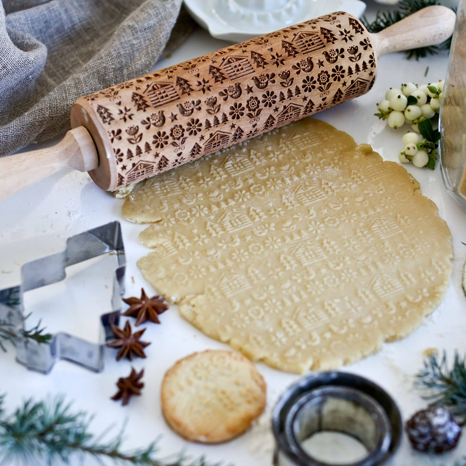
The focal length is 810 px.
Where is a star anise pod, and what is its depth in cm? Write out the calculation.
Pixel: (145, 308)
Edge pixels: (123, 313), (167, 306)
Size in the image = √((167 − 123)² + (313 − 306)²) = 45 px
Real size ≈ 2.9 cm
Distance = focal length × real size ÷ size in the image = 810 × 2.9 ÷ 45 = 52.2 cm
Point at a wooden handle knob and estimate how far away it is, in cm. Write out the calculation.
Pixel: (416, 31)
Edge pixels: (373, 45), (455, 17)
Size in the image = √((455 − 373)² + (45 − 17)²) = 87 px
Real size ≈ 7.1 cm
Distance = focal length × real size ÷ size in the image = 810 × 7.1 ÷ 87 = 66.1 cm
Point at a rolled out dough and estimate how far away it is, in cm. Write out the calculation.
Pixel: (295, 247)
Edge pixels: (125, 216), (449, 270)
Size in the image = √((449 − 125)² + (270 − 216)²) = 328 px
Real size ≈ 22.6 cm
Distance = focal length × real size ÷ size in the image = 810 × 22.6 ÷ 328 = 55.8 cm
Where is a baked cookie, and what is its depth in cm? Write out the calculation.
Pixel: (212, 395)
Edge pixels: (161, 408), (265, 384)
Size in the image = √((265 − 161)² + (408 − 384)²) = 107 px
Real size ≈ 6.2 cm
Distance = focal length × real size ÷ size in the image = 810 × 6.2 ÷ 107 = 46.9 cm
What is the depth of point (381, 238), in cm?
56.3
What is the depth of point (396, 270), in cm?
54.5
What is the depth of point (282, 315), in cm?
52.1
